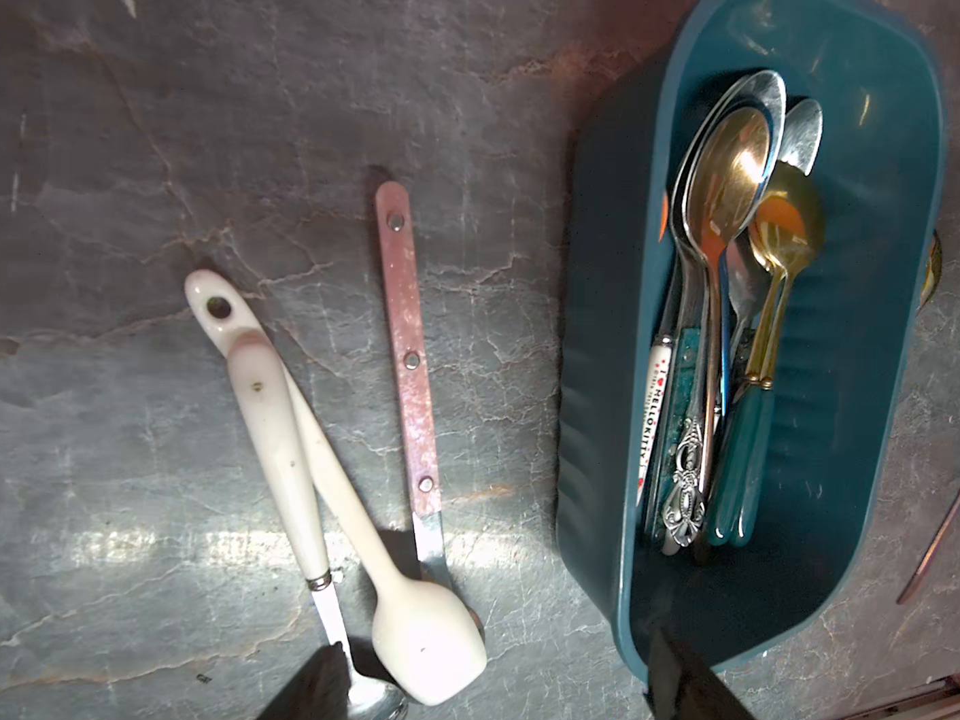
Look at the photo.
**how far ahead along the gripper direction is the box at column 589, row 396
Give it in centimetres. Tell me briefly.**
Estimated 9.7 cm.

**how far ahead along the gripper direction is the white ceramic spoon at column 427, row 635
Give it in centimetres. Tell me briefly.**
Estimated 5.9 cm.

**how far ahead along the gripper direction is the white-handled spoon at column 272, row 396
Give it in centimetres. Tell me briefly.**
Estimated 7.0 cm.

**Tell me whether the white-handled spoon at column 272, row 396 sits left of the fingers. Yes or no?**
Yes

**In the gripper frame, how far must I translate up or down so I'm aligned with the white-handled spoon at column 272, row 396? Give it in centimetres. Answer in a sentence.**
Jog 2.4 cm up.

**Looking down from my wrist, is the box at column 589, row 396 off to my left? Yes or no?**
No

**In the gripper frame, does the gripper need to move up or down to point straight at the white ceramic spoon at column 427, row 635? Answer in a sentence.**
The gripper should go down.

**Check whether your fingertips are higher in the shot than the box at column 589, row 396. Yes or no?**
No.

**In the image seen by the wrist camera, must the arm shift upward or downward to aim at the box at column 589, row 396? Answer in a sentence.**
Move the hand up.

